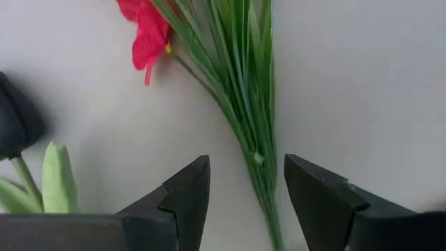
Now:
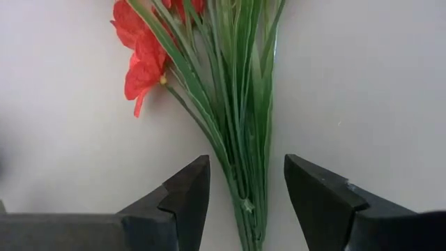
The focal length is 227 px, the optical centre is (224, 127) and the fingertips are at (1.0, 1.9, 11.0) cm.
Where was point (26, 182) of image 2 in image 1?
[68, 146]
